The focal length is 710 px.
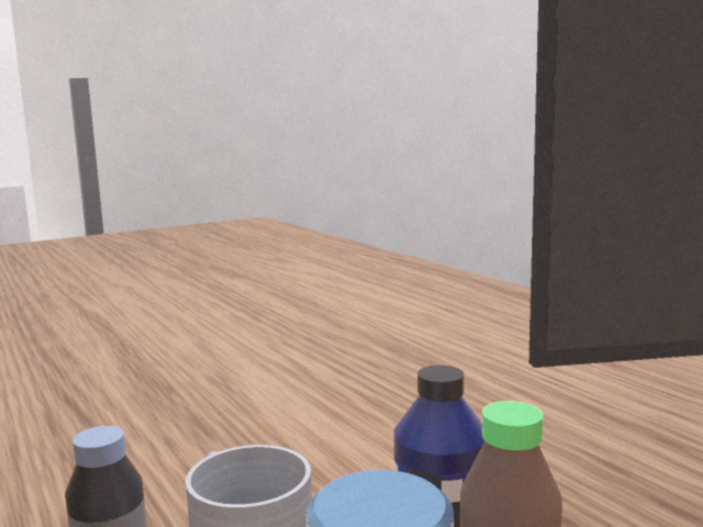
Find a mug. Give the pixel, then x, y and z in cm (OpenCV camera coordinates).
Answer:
[249, 485], at (-7.2, 15.7, 49.8)

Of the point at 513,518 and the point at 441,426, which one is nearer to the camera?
the point at 513,518

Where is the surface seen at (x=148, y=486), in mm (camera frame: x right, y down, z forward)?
(-170, 187, 593)

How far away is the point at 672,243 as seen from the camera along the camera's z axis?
46.1 centimetres

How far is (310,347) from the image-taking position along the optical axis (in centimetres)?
93.3

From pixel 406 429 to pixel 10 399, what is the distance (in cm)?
53.5

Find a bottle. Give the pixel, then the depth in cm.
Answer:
(103, 482), 42.6 cm

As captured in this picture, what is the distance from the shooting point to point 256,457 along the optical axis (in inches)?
19.45

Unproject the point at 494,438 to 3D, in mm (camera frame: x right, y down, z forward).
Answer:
(72, 87, 353)

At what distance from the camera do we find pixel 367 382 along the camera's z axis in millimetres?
807

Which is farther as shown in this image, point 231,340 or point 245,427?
point 231,340

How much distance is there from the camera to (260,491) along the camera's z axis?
500 mm

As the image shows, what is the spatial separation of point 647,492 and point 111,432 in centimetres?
41.1

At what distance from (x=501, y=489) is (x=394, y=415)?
1.218 ft

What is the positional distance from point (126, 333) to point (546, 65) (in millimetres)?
769

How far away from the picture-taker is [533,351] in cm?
46.5

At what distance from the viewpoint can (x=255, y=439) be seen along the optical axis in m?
0.673

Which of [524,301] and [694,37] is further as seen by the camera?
[524,301]

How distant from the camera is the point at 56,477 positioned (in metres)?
0.613
